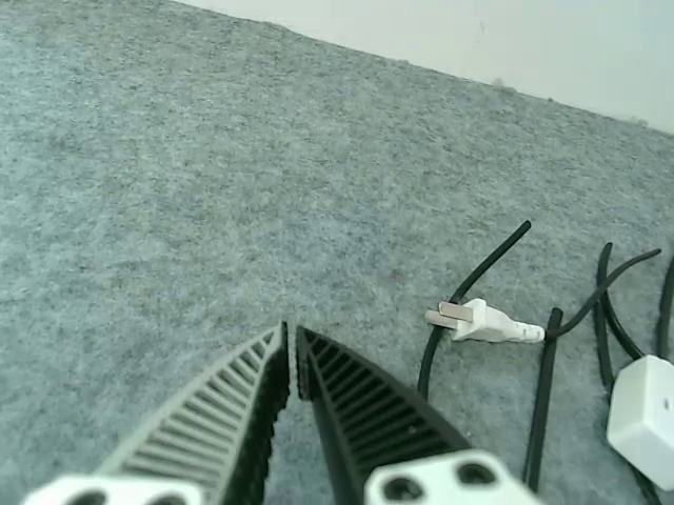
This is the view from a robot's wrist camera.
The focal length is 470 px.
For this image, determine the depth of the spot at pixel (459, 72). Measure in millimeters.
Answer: I'd estimate 397 mm.
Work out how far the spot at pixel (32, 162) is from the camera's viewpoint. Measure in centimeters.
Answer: It's about 24.0 cm away.
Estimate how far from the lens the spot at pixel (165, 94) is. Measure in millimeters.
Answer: It's about 300 mm away.
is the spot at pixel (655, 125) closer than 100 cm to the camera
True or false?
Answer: True.
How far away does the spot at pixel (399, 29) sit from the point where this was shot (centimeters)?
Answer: I'd say 38.0 cm.
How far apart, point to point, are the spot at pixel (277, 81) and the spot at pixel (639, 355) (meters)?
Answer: Looks like 0.275 m.
